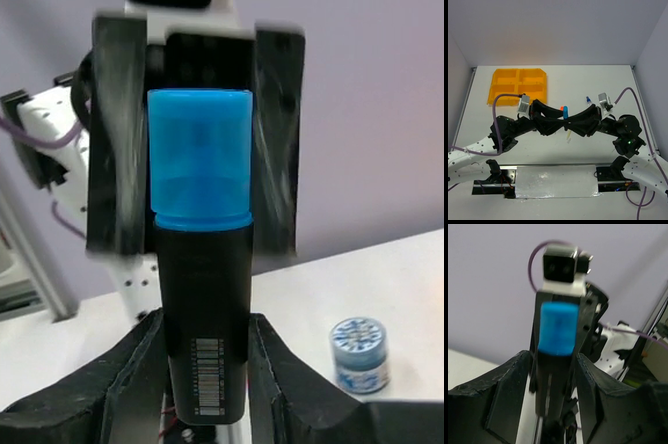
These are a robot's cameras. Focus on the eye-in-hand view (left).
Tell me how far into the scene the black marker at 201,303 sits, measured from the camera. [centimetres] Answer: That's 12.8cm.
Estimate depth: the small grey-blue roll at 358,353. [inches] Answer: The camera is 20.5in from the small grey-blue roll at 358,353.
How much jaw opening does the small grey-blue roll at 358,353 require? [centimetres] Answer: The small grey-blue roll at 358,353: about 6.3cm.
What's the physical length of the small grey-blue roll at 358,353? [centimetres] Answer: It measures roughly 9.3cm.
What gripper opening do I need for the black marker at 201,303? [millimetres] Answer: It measures about 25mm.
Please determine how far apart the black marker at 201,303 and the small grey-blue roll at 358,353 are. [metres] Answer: About 0.434m, straight-line.
